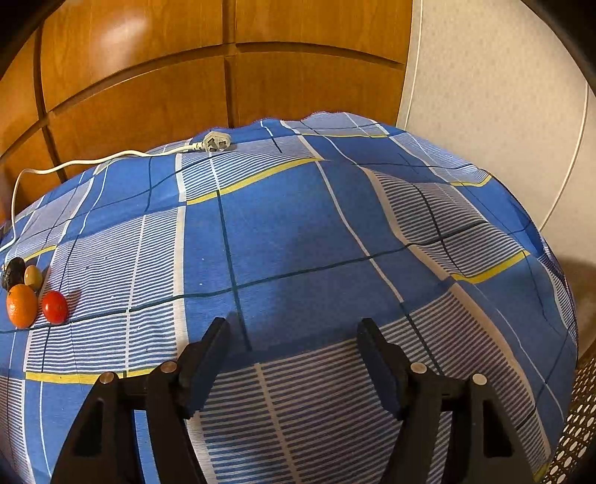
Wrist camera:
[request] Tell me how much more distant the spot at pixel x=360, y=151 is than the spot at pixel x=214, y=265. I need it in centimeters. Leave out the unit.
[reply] 13.8
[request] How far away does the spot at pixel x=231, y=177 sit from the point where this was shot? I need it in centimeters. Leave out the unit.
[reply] 20.1
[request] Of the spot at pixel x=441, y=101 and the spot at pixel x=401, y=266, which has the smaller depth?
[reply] spot at pixel x=401, y=266
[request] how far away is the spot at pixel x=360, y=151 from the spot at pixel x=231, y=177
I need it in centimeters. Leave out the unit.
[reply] 18.8
